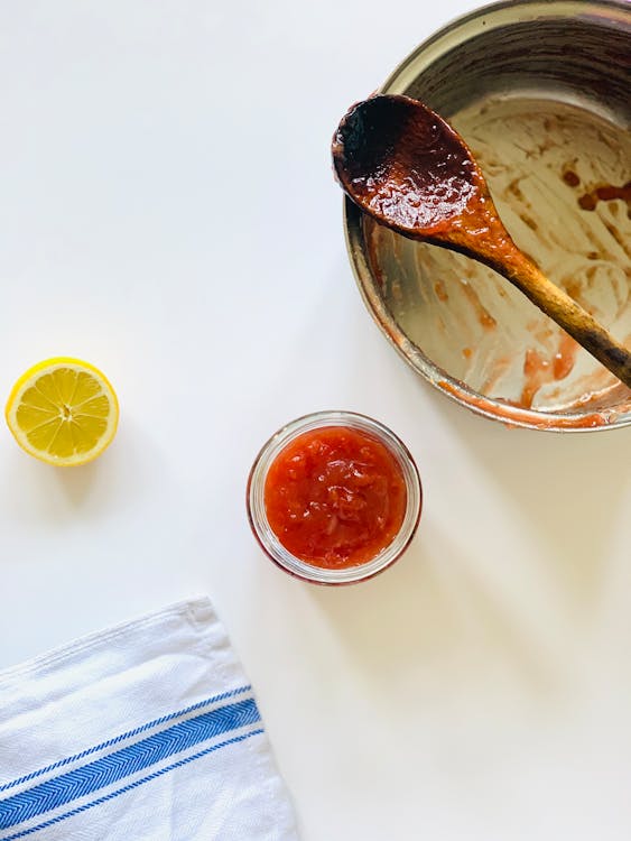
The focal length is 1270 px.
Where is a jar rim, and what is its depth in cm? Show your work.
Position in the image: (261, 513)
Edges: (275, 562), (391, 432)
Apparent size = √((391 − 275)² + (562 − 432)²) = 174 px
Physical size ≈ 8.2 cm
Depth = focal length × physical size / apparent size = 1270 × 8.2 / 174 = 59.9 cm
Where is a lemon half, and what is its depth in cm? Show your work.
Position in the image: (63, 412)
Edges: (9, 396), (116, 427)
Apparent size = √((116 − 9)² + (427 − 396)²) = 111 px
Physical size ≈ 5.2 cm
Depth = focal length × physical size / apparent size = 1270 × 5.2 / 111 = 59.5 cm
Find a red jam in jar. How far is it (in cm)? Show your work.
Position in the image: (335, 497)
Edges: (278, 453), (391, 541)
Apparent size = √((391 − 278)² + (541 − 453)²) = 143 px
Physical size ≈ 6.7 cm
Depth = focal length × physical size / apparent size = 1270 × 6.7 / 143 = 59.5 cm
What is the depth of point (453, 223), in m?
0.555
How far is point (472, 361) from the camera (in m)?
0.608
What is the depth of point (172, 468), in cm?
61.3
